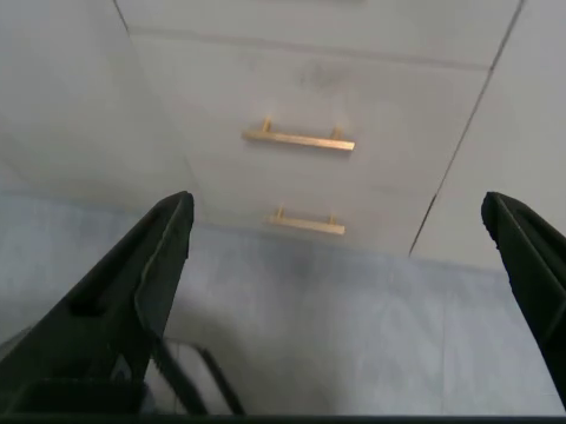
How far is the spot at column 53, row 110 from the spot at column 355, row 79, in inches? I get 19 inches.
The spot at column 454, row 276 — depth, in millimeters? The depth is 815 millimeters.
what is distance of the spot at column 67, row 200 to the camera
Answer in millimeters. The spot at column 67, row 200 sits about 981 millimeters away.
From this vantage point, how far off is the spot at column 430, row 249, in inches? Its depth is about 30 inches.
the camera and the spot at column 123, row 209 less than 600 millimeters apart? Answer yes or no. No
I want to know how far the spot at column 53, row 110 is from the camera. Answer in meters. Approximately 0.63 meters.
